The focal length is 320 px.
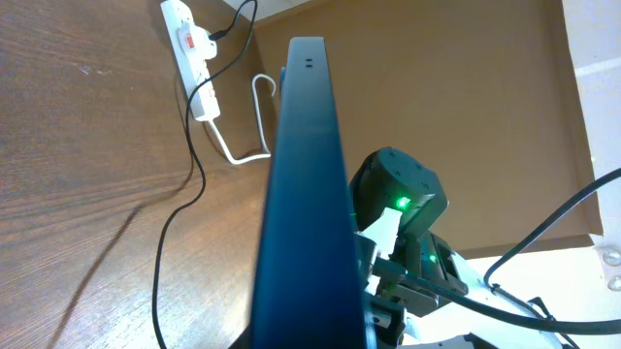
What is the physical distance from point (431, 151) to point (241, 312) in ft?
2.075

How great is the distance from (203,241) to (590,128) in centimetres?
96.3

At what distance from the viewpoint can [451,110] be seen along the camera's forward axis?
84.3cm

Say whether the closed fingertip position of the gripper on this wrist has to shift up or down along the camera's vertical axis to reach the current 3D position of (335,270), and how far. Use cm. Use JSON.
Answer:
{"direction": "up", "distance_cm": 1.8}

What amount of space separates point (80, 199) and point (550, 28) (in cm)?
102.5

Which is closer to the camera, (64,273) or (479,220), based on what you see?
(64,273)

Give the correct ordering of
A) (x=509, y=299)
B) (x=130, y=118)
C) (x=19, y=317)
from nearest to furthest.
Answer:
(x=19, y=317), (x=509, y=299), (x=130, y=118)

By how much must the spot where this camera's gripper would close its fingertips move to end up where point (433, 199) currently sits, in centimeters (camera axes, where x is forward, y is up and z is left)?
(14.9, 1.5, -9.6)

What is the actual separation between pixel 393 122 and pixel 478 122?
0.221 m

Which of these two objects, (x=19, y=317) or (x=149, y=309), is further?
(x=149, y=309)

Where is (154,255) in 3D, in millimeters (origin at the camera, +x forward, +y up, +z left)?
(396, -101, 197)

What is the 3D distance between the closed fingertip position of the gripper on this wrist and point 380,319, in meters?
0.147

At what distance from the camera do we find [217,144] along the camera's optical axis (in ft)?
1.988

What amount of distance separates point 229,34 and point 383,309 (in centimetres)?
75.9

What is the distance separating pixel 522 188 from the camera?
32.37 inches

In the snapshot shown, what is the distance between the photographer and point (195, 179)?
514 mm

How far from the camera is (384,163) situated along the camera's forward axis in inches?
9.83

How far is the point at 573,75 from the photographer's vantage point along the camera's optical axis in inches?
30.27

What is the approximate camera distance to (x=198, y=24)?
2.102ft

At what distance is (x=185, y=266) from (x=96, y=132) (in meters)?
0.210

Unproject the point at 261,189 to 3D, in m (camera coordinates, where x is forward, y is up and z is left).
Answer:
(0.751, -0.033, 0.117)

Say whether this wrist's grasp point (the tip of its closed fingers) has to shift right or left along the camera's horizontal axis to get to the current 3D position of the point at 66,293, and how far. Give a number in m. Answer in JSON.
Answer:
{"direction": "left", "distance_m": 0.224}

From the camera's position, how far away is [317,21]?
91.2cm

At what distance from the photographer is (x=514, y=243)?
84.0 centimetres

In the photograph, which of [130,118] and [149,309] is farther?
[130,118]

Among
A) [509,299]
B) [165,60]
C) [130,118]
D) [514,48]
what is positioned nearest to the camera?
[509,299]

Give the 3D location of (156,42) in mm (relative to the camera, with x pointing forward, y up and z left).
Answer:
(497, 213, 245)
